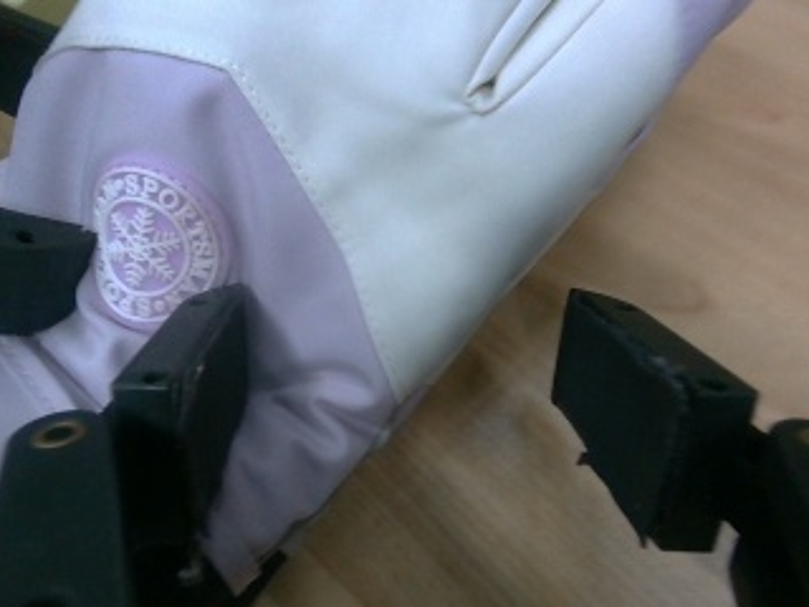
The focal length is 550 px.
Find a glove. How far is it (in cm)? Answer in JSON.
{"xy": [342, 178], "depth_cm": 9.3}
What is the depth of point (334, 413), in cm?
9.9
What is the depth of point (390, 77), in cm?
9.1
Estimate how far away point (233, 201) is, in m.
0.097
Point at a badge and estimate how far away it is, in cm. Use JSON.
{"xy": [158, 246], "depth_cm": 9.8}
